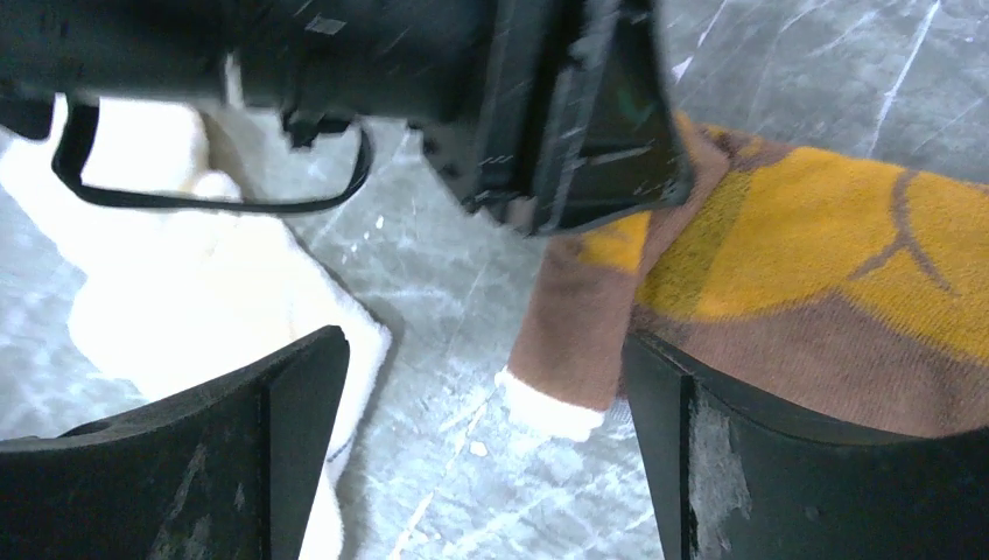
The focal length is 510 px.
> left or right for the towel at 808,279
right
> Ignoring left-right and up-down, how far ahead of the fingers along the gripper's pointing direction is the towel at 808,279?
3.5 cm
